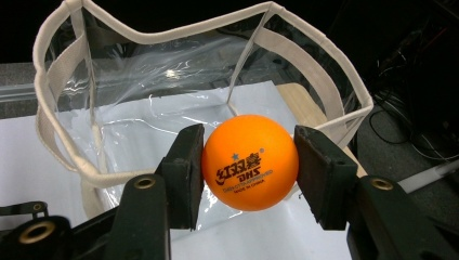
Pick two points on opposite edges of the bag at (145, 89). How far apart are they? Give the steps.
True size ≈ 28.9 cm
Opposite edges: (37, 120), (328, 39)
Apparent size = sqrt((328 - 37)^2 + (120 - 39)^2) = 302 px
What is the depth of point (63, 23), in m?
0.200
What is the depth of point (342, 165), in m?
0.067
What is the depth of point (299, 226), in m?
0.352
